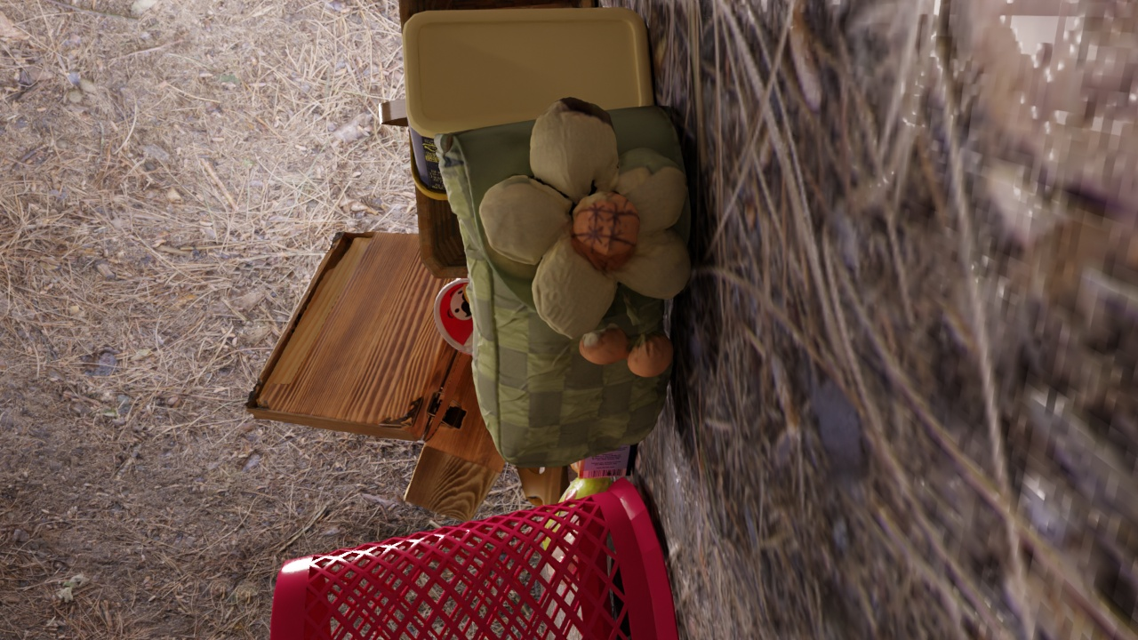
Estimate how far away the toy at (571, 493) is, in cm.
68.9
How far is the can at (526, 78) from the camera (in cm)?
46.6
